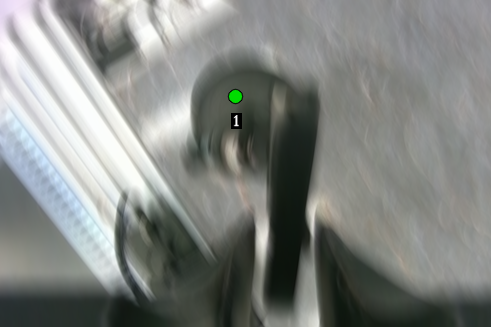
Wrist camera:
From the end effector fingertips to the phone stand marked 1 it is 0.213 m.
